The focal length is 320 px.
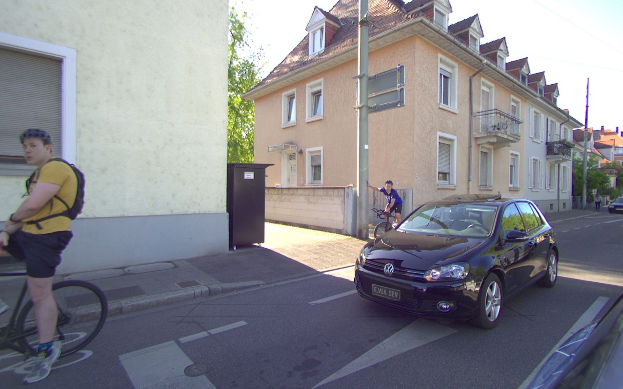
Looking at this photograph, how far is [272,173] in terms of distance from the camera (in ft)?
63.9

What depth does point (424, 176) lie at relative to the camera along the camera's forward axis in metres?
12.5

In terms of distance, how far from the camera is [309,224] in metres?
11.5

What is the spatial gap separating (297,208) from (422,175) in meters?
4.99

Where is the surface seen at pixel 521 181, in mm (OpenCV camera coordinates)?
(13109, -577, 19699)

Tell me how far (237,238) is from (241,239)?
0.42ft

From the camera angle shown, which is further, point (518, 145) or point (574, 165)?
point (574, 165)

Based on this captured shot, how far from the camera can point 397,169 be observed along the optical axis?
12707 millimetres

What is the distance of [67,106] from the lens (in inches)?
211

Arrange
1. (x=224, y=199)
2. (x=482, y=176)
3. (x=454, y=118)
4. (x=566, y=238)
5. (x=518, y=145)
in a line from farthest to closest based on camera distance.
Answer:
(x=518, y=145), (x=482, y=176), (x=454, y=118), (x=566, y=238), (x=224, y=199)

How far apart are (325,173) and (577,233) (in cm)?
1029

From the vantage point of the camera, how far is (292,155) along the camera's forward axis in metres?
18.3

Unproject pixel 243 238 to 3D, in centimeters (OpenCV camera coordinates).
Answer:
(-150, 108, 755)

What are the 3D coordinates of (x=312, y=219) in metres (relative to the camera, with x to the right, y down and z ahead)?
(0.17, 0.96, 11.33)

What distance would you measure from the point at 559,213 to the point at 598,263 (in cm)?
1788

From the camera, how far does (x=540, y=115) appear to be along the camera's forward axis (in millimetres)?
22363

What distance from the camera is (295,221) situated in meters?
12.1

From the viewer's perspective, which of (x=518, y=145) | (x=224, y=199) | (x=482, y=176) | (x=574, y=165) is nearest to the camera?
(x=224, y=199)

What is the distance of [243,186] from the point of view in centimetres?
753

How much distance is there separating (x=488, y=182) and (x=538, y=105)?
29.6ft

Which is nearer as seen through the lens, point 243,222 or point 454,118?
point 243,222

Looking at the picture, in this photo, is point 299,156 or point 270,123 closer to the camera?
point 299,156

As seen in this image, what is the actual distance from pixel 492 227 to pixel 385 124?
364 inches
